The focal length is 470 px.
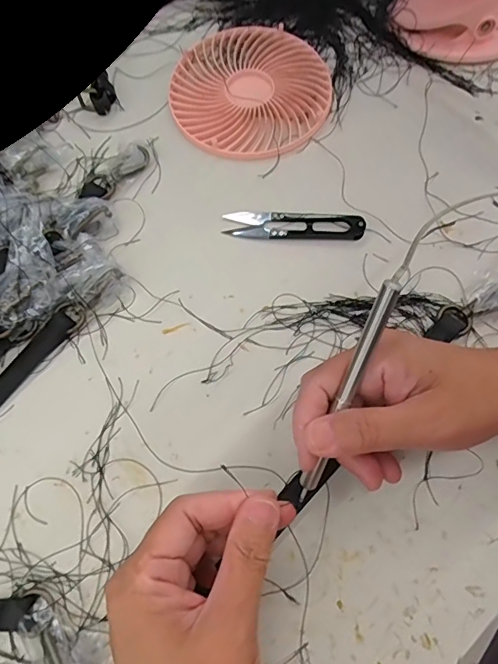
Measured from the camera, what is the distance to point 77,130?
0.39 m

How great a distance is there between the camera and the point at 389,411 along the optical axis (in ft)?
0.74

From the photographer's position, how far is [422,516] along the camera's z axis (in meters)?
0.28

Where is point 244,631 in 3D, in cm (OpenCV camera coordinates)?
(-0.2, 12.2, 19.1)

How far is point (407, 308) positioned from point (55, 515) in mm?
261

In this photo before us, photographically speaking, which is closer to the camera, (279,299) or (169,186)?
(279,299)

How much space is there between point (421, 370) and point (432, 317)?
10.5 cm

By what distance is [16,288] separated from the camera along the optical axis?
11.82 inches

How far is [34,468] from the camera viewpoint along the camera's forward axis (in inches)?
11.40

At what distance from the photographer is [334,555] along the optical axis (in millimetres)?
270

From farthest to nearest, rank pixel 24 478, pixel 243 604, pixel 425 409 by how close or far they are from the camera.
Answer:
pixel 24 478 > pixel 425 409 > pixel 243 604

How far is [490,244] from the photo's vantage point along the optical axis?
34.2 centimetres

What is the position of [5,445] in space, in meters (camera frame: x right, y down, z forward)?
(-0.153, 0.071, 0.296)

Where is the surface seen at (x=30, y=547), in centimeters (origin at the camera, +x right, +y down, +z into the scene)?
(-12.7, 12.5, 27.2)

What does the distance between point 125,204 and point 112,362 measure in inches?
4.81

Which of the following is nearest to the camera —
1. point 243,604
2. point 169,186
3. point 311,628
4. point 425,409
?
point 243,604

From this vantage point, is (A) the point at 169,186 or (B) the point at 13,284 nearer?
(B) the point at 13,284

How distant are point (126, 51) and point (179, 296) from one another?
0.24 m

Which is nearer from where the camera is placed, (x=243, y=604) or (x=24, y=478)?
(x=243, y=604)

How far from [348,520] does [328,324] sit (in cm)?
12.4

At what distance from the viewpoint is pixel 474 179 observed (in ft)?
1.17

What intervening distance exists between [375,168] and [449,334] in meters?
0.14

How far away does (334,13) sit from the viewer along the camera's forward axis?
1.338 feet
